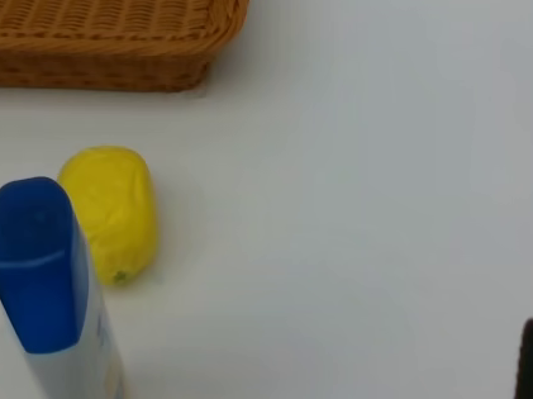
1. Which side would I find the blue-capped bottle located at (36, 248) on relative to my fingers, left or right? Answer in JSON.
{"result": "left"}
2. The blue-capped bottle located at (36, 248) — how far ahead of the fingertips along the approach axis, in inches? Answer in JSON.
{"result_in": 4.7}
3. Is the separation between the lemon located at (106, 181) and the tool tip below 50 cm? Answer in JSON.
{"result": true}
